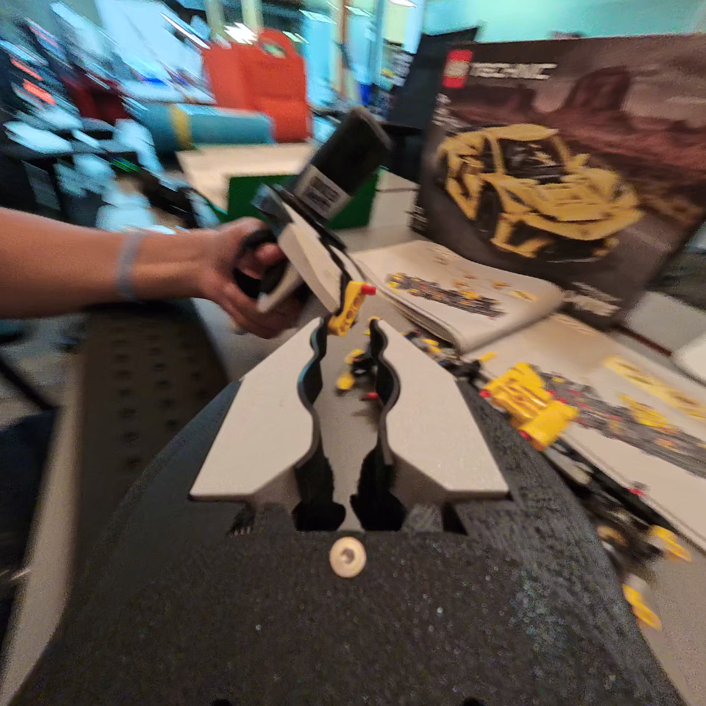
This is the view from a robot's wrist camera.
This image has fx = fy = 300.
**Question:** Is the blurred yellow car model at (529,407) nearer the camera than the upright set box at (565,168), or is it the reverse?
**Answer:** the blurred yellow car model

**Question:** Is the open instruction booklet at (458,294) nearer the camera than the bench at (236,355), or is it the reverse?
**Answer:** the bench

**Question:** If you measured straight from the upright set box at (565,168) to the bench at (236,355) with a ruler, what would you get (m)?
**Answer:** 0.439 m

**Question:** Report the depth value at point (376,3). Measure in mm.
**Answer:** 4409 mm

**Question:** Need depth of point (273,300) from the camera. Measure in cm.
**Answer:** 18.4 cm

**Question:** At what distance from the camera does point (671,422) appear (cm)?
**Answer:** 26.6 cm

